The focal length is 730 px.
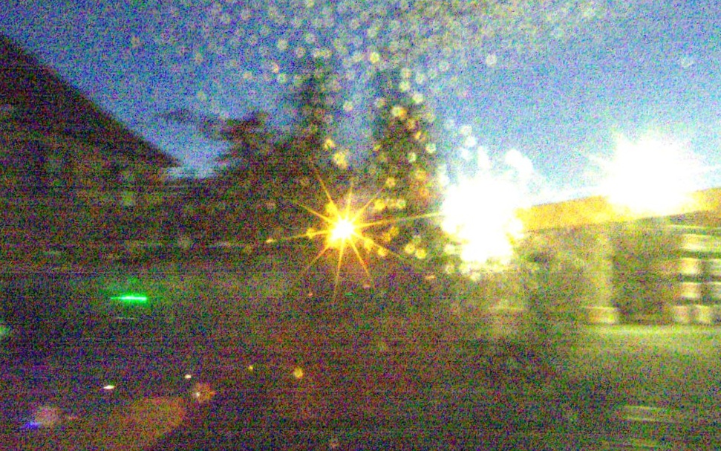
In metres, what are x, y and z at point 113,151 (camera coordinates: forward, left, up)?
(25.75, 8.86, 2.59)

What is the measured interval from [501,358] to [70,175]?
15991mm

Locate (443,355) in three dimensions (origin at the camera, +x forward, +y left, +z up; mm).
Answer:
(12327, -1380, -2104)

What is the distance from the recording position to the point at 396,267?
35.9ft

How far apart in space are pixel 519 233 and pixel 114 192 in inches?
1683

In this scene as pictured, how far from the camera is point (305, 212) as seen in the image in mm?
9203

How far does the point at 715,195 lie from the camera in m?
49.0

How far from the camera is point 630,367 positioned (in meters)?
13.9

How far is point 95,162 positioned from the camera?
24.8 metres

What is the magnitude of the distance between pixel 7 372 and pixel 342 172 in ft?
30.0

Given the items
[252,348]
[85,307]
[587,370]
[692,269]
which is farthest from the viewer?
[692,269]

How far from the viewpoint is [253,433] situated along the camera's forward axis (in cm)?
809

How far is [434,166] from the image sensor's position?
13.1 m

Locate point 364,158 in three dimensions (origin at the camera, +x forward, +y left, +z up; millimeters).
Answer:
(11313, -25, 965)

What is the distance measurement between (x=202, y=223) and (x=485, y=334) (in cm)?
1117

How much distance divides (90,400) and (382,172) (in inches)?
222

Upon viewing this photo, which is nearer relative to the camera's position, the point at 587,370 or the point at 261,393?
the point at 261,393

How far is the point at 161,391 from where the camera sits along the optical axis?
1144cm

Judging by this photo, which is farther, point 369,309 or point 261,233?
point 261,233

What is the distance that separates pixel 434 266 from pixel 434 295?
48 cm

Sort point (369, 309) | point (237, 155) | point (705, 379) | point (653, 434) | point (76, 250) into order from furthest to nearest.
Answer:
point (237, 155) > point (76, 250) > point (705, 379) > point (369, 309) > point (653, 434)

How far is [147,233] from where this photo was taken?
27.6 m
